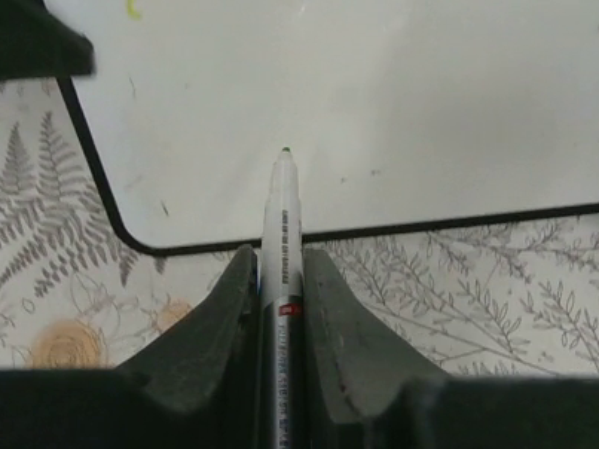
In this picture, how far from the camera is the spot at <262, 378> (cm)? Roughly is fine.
11
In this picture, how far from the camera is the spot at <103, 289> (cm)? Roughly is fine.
32
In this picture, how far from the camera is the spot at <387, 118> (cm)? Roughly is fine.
25
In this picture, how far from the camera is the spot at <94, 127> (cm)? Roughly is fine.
26
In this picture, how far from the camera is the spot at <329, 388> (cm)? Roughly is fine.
8
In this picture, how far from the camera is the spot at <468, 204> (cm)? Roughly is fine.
28
